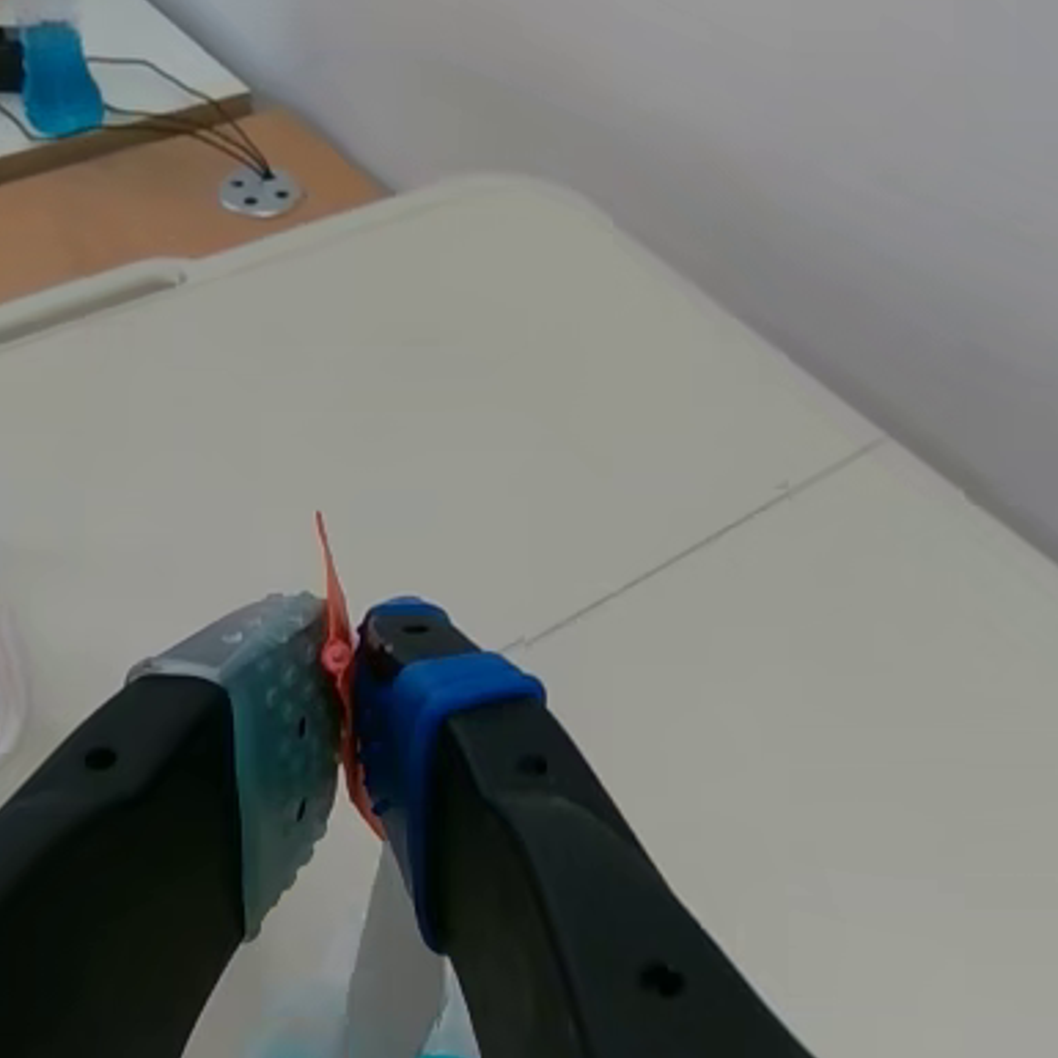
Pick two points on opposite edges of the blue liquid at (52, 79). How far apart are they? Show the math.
Actual size ≈ 6.0 cm
Opposite edges: (22, 85), (90, 72)
Apparent size = √((90 - 22)² + (85 - 72)²) = 69 px
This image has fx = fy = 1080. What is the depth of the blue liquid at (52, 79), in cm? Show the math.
Distance = focal length × actual size / apparent size = 1080 × 6.0 / 69 = 93.9 cm
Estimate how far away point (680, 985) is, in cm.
6.6
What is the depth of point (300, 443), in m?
0.463
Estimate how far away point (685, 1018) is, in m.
0.063
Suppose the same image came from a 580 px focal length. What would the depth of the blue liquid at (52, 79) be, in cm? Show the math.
Distance = focal length × actual size / apparent size = 580 × 6.0 / 69 = 50.4 cm
